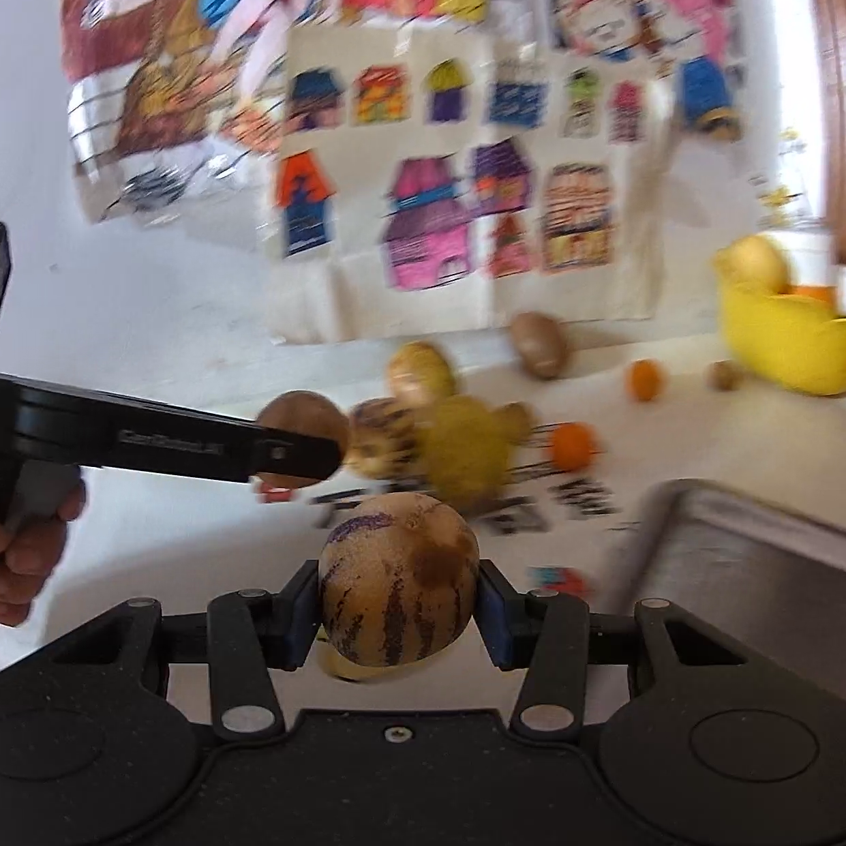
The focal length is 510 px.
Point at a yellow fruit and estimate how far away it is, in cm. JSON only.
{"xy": [466, 451], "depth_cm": 26.4}
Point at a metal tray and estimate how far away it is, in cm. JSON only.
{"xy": [742, 583], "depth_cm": 21.5}
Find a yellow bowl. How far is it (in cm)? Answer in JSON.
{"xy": [792, 341], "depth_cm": 34.3}
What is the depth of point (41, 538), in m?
0.157
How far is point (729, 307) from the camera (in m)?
0.403
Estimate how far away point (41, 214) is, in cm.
29.6
